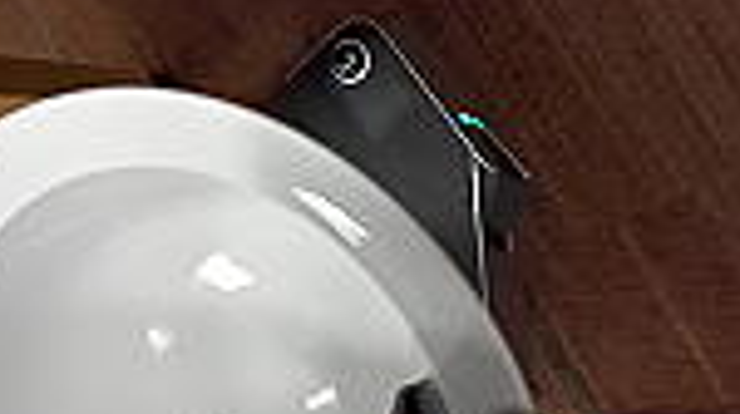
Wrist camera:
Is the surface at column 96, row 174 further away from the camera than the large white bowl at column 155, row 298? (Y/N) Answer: N
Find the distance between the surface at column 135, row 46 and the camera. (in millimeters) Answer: 1074 mm
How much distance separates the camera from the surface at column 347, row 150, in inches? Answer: 22.9 in
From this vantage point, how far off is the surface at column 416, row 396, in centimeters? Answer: 11.8 cm
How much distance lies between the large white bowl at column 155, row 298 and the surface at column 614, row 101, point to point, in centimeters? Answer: 72.8 cm
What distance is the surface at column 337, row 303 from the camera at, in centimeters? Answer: 16.0 cm
